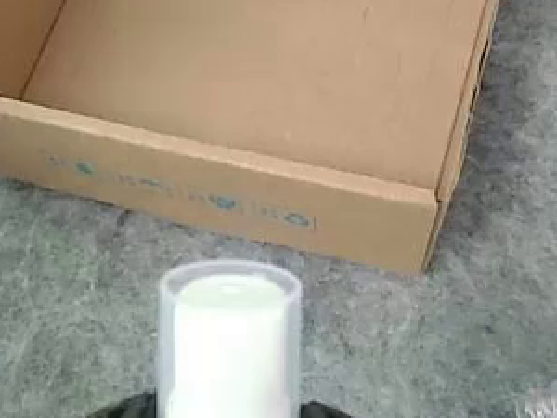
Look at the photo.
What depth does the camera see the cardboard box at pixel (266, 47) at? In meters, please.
0.314
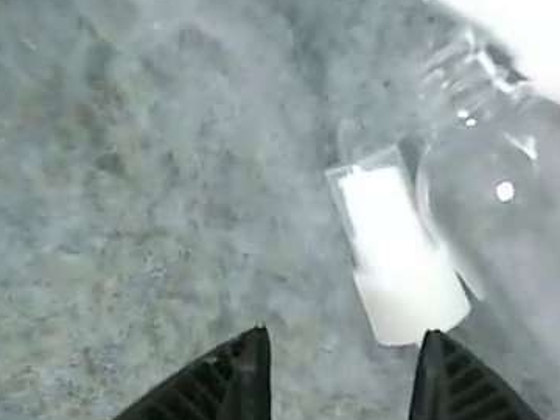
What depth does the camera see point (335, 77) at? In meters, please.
0.158
